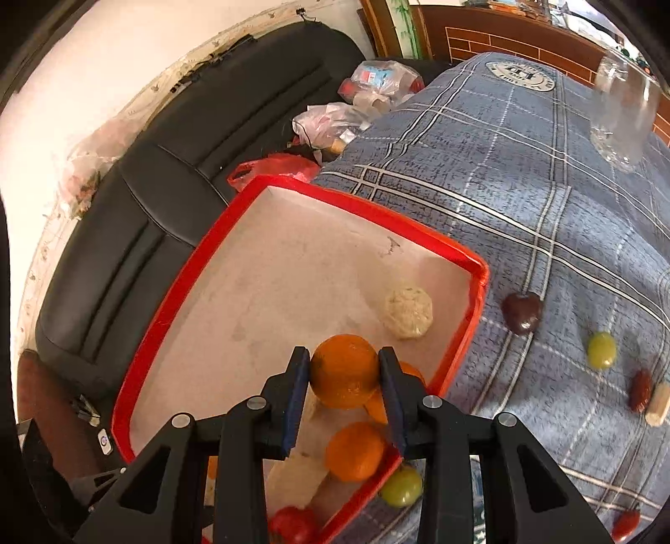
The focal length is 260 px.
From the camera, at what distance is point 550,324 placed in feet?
0.435

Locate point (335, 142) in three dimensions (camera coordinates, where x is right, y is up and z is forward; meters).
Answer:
(-0.017, 0.399, 0.625)

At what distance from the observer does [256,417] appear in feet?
0.230

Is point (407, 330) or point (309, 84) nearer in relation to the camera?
point (407, 330)

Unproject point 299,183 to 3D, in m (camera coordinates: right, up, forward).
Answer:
(-0.033, 0.083, 0.191)

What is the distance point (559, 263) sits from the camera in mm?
143

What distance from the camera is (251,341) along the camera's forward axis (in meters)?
0.180

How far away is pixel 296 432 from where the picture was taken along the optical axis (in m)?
0.079

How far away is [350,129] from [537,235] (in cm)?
59.0

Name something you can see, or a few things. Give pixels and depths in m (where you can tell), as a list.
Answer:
- dark heart-shaped fruit (521, 312): 0.129 m
- black sofa (188, 138): 0.586 m
- glass (623, 112)
- red date (640, 390)
- small tomato (627, 523)
- blue checked cloth (523, 175): 0.156 m

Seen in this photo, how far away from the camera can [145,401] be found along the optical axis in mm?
178

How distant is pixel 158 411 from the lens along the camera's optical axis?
173 mm

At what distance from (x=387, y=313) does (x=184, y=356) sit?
0.576ft

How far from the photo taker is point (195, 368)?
0.182 metres

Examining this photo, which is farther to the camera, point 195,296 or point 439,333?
point 195,296

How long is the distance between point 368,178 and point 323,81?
86.1 cm

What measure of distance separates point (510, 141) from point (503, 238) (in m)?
0.134

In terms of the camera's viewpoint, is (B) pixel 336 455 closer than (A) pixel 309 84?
Yes
